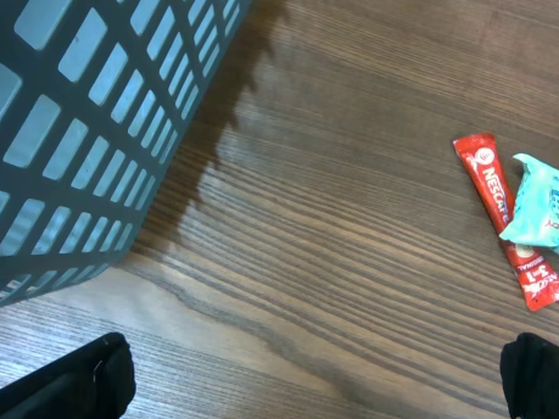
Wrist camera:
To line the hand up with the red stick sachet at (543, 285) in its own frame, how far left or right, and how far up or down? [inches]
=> 7.0 in right, 4.7 in down
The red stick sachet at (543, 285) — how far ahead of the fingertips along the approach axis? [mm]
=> 189 mm
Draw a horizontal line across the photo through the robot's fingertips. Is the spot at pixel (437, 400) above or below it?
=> below
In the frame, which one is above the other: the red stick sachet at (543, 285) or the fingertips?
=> the red stick sachet at (543, 285)
